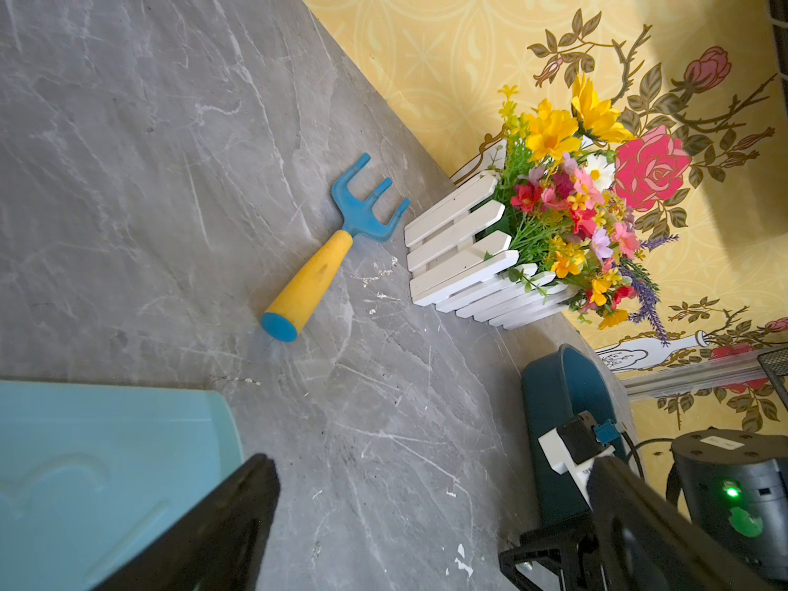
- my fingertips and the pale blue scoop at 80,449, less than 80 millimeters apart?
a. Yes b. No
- b.
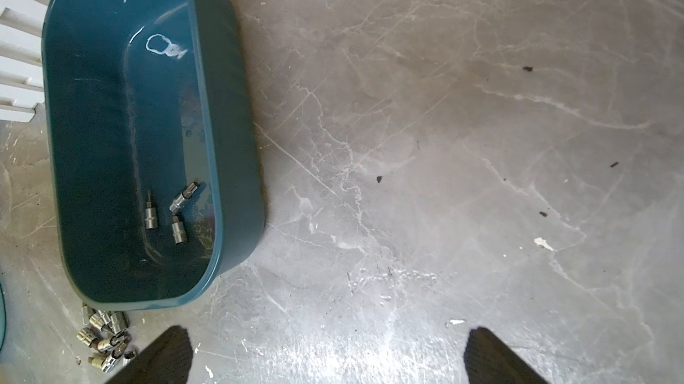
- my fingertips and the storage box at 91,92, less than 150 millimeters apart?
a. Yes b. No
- b.
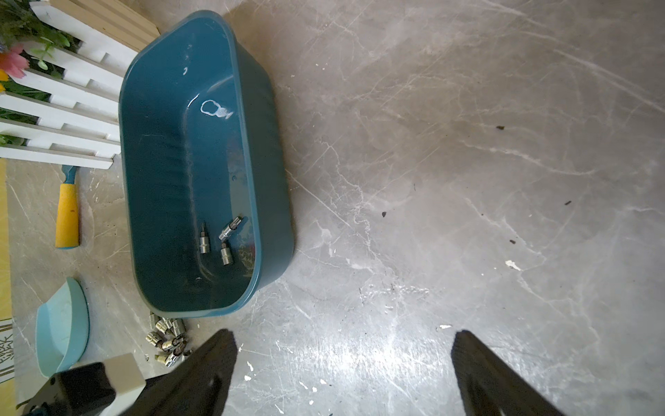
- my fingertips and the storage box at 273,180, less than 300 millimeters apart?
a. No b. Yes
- b.
